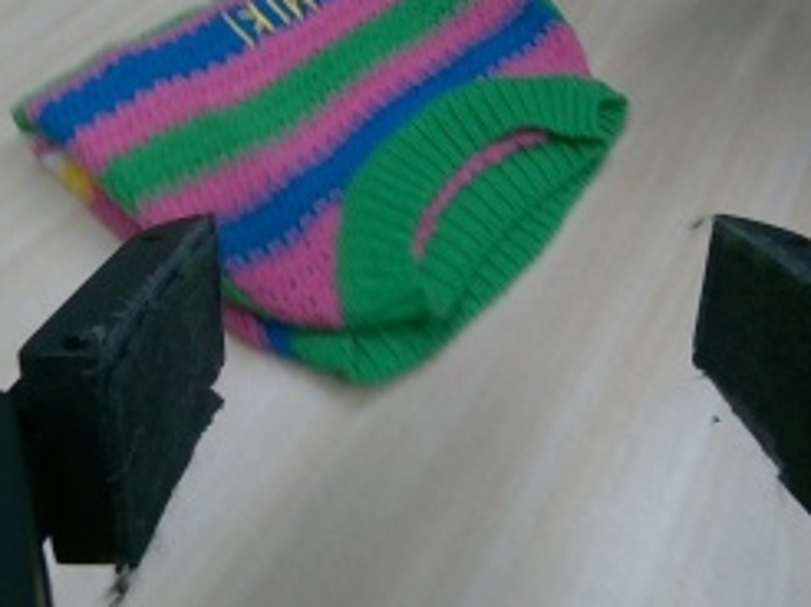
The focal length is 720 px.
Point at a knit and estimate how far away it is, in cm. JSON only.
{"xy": [367, 110], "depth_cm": 22.7}
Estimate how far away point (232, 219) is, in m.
0.190
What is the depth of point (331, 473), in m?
0.176
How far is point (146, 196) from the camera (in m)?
0.188
